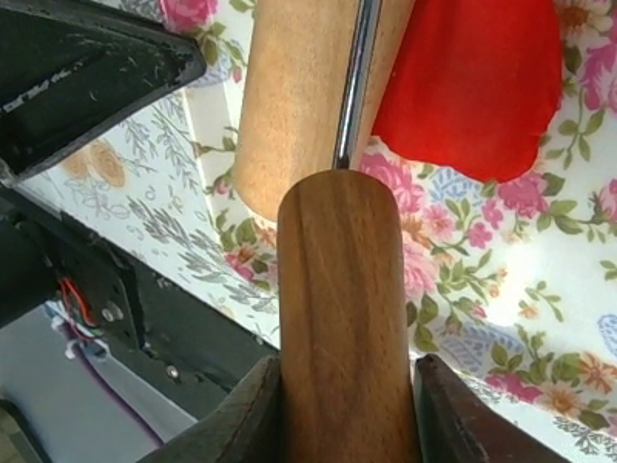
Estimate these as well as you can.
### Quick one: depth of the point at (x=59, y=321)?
Close to 55.3cm.

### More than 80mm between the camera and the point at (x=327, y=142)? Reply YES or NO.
YES

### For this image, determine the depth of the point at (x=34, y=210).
The camera is 46.4cm from the point at (x=34, y=210).

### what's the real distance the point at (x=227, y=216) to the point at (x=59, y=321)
Estimated: 29.8cm.

